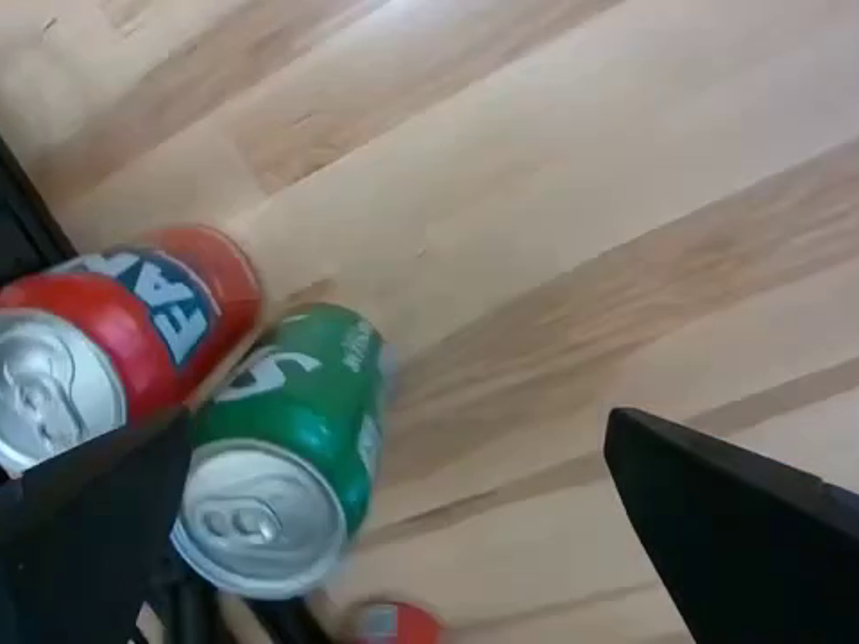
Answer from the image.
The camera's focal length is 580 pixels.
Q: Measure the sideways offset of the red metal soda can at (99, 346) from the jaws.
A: Left by 79 mm
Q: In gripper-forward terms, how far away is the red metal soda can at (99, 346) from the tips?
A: 54 mm
